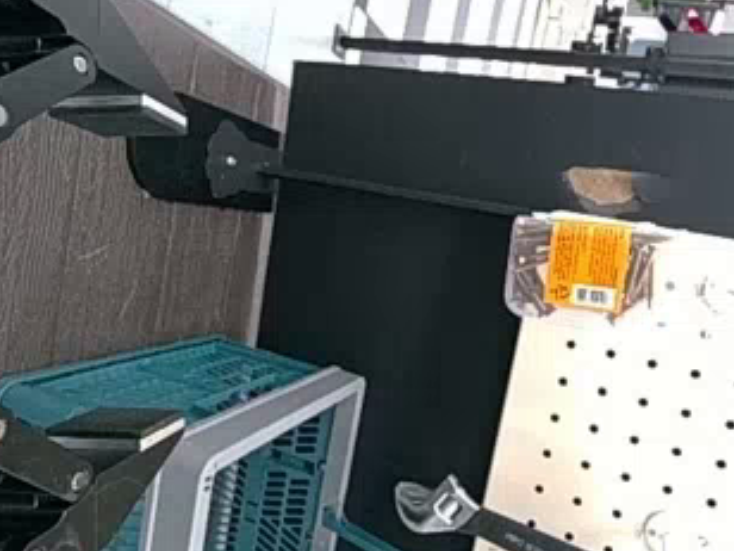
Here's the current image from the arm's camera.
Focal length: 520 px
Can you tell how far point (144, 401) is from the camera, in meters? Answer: Estimated at 0.337 m.
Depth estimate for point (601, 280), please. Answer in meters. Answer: The camera is 0.284 m from point (601, 280).
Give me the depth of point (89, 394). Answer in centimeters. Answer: Roughly 33.2 cm.
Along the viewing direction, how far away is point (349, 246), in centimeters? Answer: 48.8 cm from the camera.
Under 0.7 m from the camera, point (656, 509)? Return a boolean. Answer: True
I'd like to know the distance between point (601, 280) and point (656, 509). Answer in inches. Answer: approx 7.9 in
